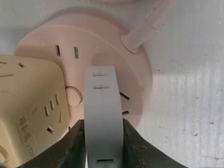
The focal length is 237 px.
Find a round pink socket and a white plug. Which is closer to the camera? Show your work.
Round pink socket: at (91, 52), depth ≈ 13.7 cm
White plug: at (102, 93), depth ≈ 11.5 cm
Comparison: 11.5 < 13.7
Answer: white plug
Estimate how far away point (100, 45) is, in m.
0.134
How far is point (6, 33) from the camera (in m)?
0.191
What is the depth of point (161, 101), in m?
0.178
